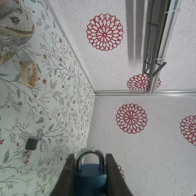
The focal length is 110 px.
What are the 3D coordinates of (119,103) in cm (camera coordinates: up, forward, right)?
(-4.1, 86.1, 16.1)

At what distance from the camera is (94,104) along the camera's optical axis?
3.027 ft

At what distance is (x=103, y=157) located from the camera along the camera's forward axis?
86mm

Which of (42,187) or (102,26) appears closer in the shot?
(42,187)

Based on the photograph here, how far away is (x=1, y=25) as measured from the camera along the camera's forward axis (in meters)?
0.213

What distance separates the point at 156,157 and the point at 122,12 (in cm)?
70.6

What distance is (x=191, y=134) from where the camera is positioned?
25.73 inches

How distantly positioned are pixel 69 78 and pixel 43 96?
0.601ft

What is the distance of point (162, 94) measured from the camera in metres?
0.775

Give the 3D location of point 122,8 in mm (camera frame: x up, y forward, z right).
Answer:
(316, 415, 89)

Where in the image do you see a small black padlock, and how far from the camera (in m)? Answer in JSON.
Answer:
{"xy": [32, 143], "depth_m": 0.315}

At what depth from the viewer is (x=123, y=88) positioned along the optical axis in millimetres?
842

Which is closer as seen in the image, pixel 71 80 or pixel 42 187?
pixel 42 187

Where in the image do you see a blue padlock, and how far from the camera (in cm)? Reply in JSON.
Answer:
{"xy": [90, 176], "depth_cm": 7.0}

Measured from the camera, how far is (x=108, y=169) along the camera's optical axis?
0.235 ft

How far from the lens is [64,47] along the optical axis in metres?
0.481

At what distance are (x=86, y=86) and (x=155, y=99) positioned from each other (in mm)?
495

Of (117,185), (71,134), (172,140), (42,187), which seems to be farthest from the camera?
(172,140)

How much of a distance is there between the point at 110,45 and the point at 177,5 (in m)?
0.274
